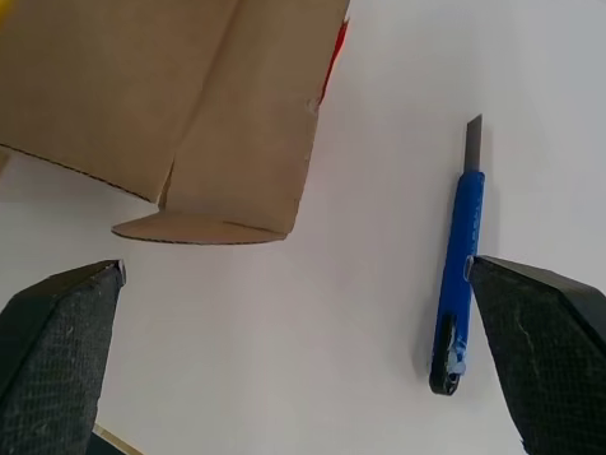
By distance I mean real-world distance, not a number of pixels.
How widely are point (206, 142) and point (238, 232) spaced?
5.0 centimetres

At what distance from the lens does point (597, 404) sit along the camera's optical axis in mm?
66

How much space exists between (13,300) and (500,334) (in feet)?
0.265

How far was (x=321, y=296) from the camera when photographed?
237mm

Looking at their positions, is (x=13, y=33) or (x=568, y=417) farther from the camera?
(x=13, y=33)

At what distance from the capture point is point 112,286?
0.327 feet

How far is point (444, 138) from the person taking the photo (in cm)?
28.1

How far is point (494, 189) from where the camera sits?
0.272m

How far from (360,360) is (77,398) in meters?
0.167

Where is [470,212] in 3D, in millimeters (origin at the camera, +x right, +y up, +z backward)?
(80, 7, -245)

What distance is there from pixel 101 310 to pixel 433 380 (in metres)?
0.166

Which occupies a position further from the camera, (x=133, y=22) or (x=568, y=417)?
(x=133, y=22)

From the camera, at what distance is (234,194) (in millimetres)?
209

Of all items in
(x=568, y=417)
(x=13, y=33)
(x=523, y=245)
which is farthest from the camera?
(x=523, y=245)

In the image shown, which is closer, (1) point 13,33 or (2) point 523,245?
(1) point 13,33

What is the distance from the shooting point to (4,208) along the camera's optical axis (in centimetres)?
23.1

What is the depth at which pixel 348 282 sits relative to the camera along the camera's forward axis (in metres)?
0.242

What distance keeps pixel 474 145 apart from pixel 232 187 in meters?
0.141

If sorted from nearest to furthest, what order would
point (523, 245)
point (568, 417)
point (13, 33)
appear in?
point (568, 417)
point (13, 33)
point (523, 245)

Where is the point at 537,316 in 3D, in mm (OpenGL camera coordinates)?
(36, -14, -79)

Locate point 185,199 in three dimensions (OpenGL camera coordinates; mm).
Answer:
(-49, 12, -209)

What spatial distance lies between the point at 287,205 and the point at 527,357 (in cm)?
13.2

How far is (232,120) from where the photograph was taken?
225mm
